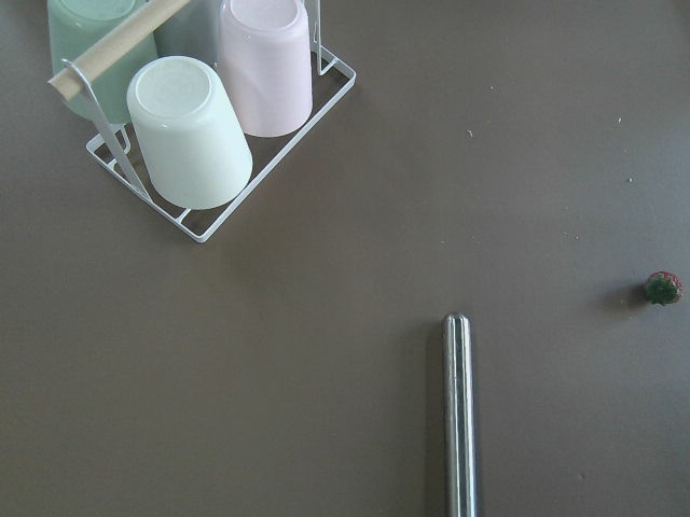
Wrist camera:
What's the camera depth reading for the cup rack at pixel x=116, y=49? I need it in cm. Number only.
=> 29.1
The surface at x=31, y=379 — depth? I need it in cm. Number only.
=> 39.1
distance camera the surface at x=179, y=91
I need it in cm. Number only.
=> 30.2
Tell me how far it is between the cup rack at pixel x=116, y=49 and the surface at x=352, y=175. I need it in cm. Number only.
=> 23.9
